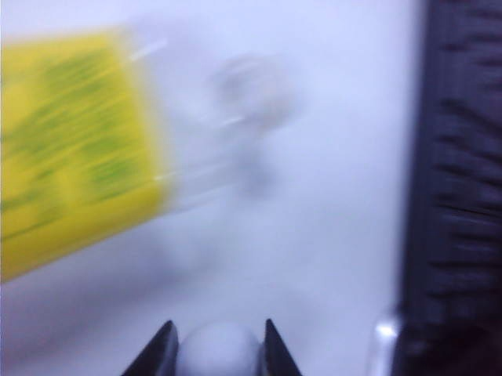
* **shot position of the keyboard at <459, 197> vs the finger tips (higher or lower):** higher
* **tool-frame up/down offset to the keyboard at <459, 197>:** down 1.9 in
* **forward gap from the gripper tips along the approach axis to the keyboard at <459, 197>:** 5.5 in
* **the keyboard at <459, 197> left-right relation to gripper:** right
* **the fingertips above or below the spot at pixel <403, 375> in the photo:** above
